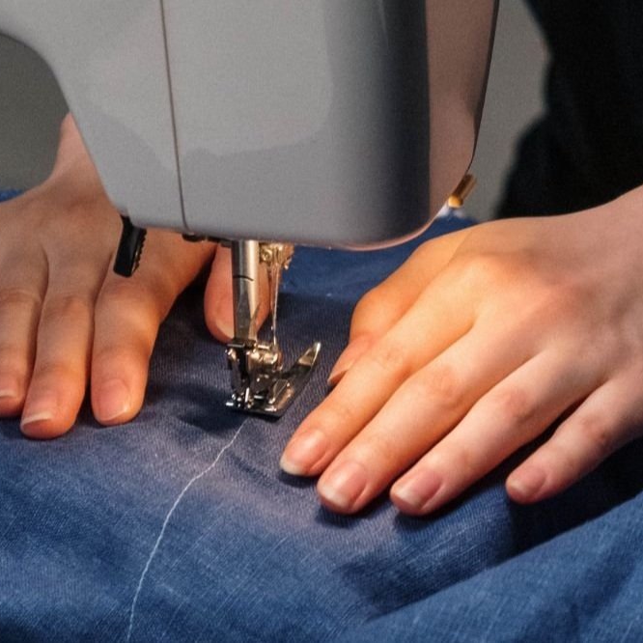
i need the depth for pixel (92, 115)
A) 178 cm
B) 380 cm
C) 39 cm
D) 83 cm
D) 83 cm
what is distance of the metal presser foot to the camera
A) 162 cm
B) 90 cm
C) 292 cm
B) 90 cm
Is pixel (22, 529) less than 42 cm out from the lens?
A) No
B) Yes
A) No
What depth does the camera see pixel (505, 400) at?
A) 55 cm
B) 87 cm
B) 87 cm
